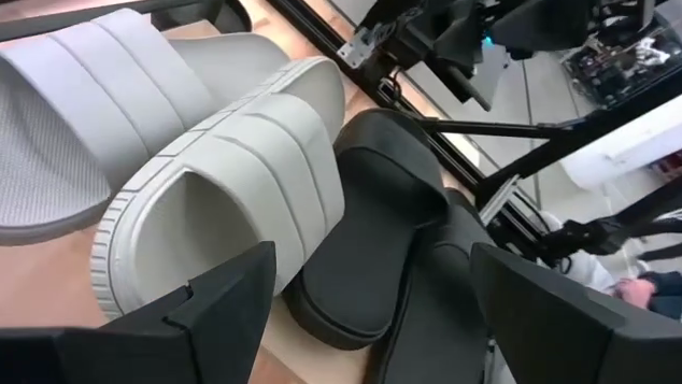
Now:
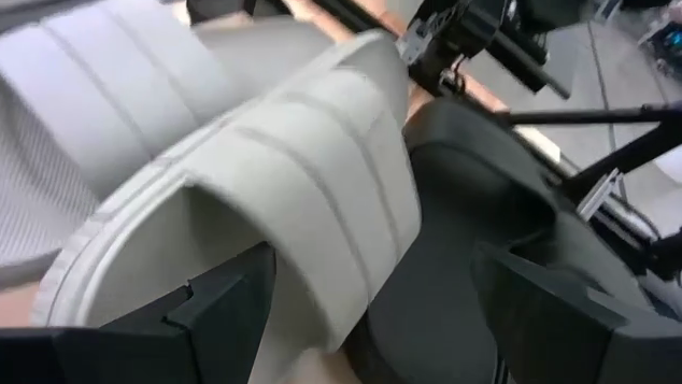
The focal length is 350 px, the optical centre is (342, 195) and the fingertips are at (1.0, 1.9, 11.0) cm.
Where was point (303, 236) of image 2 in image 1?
[265, 213]
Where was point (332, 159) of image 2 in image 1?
[285, 163]
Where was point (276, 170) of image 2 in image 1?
[249, 167]
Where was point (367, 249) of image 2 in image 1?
[305, 225]
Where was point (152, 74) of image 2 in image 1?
[146, 88]
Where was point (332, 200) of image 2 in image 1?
[284, 191]
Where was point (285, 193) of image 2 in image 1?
[251, 184]
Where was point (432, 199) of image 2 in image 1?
[359, 189]
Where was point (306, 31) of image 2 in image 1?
[263, 45]
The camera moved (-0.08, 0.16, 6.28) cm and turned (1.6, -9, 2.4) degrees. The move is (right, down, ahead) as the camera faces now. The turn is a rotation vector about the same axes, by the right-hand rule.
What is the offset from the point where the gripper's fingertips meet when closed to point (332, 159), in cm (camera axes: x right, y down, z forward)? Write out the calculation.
Match in image 1: (285, 163)
Lens distortion: small
With the camera's turn undone = (285, 163) rotated by (-1.6, 9, -2.4) degrees = (339, 174)
Shift in y = 174 − 159 = 15 px
Pixels from centre = 174 − 195 = -21 px
Depth = (focal length × move down − pixels from centre × move ahead) / shift = (350 × 0.16 − (-21) × 6.28) / 15 = (56 − (-131.88)) / 15 = 187.88 / 15 = 12.5 cm
Right of the camera = (x − centre x) × depth / focal length = (332 − 342) × 12.5 / 350 = -0.4 cm
Down from the camera = (y − centre y) × depth / focal length = (159 − 195) × 12.5 / 350 = -1.3 cm
Offset = (right, down, depth) − fingertips = (-0.4, -1.3, 12.5) − (1.0, 1.9, 11.0) = (-1.4, -3.2, 1.5) cm
Between the fingers? no
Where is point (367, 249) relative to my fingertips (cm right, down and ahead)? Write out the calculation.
Match in image 1: (305, 225)
Lens distortion: small
With the camera's turn undone = (305, 225) rotated by (-1.6, 9, -2.4) degrees = (362, 235)
Shift in y = 235 − 249 = -14 px
Pixels from centre = 235 − 195 = 40 px
Depth = (focal length × move down − pixels from centre × move ahead) / shift = (350 × 0.16 − 40 × 6.28) / (-14) = (56 − 251.2) / (-14) = -195.2 / (-14) = 13.9 cm
Right of the camera = (x − centre x) × depth / focal length = (367 − 342) × 13.9 / 350 = 1.0 cm
Down from the camera = (y − centre y) × depth / focal length = (249 − 195) × 13.9 / 350 = 2.1 cm
Offset = (right, down, depth) − fingertips = (1.0, 2.1, 13.9) − (1.0, 1.9, 11.0) = (0.0, 0.2, 2.9) cm
Between the fingers? no
